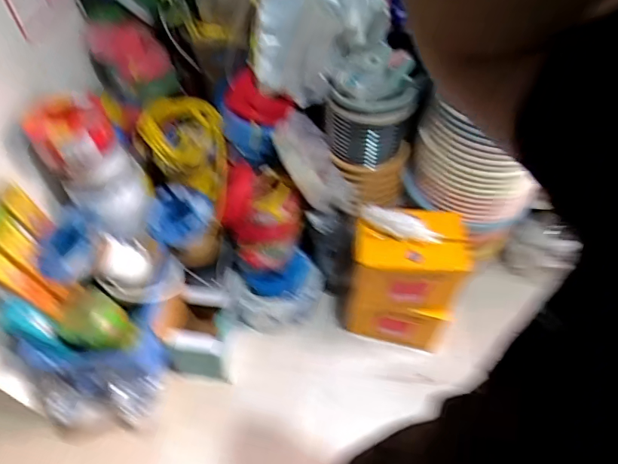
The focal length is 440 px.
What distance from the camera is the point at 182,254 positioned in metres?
1.451

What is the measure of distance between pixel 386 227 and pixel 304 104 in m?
0.456

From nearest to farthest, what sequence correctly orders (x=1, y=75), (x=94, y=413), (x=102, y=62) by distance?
(x=1, y=75), (x=94, y=413), (x=102, y=62)

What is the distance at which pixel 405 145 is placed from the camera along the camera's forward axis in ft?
4.419

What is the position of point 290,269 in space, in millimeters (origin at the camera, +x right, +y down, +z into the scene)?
(-64, 130, 1529)

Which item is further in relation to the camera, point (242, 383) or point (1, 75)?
point (242, 383)

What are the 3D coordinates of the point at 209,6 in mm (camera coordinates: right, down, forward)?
(-314, -714, 1388)

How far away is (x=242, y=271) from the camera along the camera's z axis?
1.574 m

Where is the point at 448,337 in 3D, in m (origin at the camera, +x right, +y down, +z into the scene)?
(0.464, 0.352, 1.456)

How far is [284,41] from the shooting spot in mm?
1313

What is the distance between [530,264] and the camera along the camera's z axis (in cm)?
161.5

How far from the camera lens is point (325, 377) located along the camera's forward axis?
1.523 m

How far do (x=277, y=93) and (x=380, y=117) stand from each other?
12.87 inches

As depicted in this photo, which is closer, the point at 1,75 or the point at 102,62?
the point at 1,75

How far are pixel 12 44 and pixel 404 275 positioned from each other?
115.7cm

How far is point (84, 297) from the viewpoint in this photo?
117.6cm

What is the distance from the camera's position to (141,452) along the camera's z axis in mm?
1329

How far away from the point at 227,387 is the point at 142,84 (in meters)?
1.052

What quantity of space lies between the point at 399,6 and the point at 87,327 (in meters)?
1.234

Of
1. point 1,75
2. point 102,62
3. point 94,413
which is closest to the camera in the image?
point 1,75

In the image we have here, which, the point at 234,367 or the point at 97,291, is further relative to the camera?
the point at 234,367

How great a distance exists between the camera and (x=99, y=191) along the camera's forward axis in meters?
1.257

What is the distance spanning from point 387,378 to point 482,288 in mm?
451
